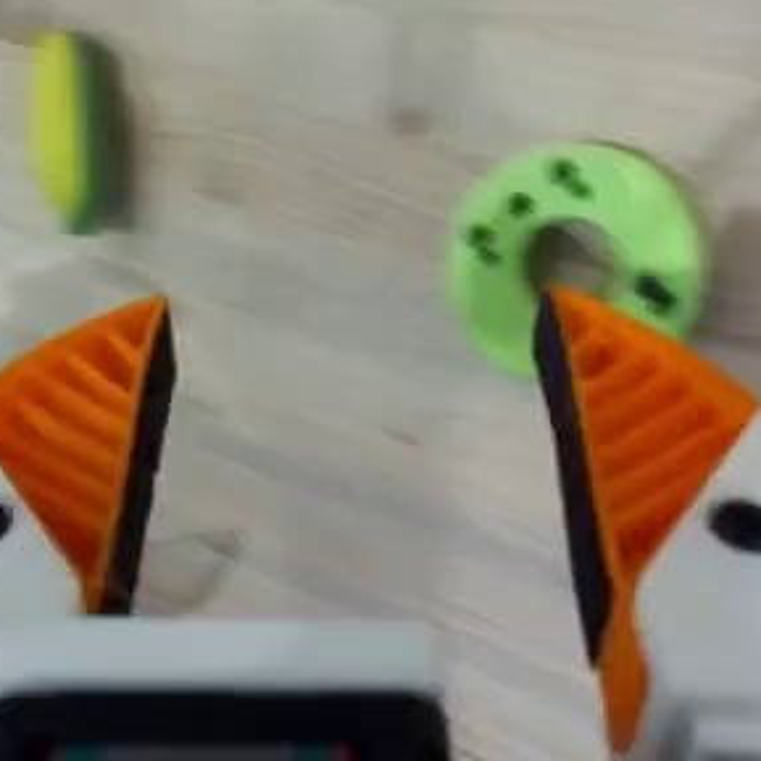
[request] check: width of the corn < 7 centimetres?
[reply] yes
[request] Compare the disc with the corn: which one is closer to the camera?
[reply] The disc is in front.
